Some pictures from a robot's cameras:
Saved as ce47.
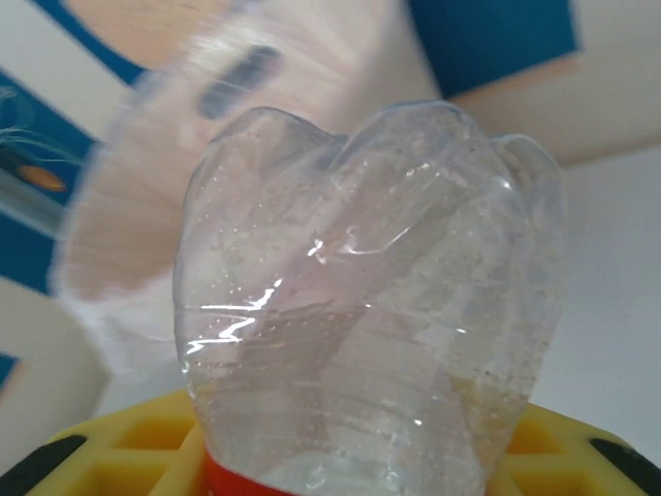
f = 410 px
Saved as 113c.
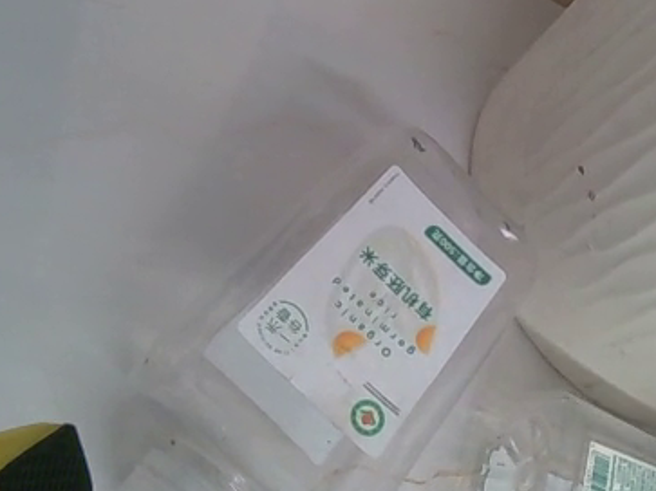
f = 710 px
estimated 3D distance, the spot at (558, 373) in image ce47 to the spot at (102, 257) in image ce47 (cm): 36.6
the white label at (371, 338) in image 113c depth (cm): 23.4
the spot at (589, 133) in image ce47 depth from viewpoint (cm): 39.2
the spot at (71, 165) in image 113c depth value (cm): 27.1
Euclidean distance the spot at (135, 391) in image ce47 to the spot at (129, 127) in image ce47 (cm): 48.3
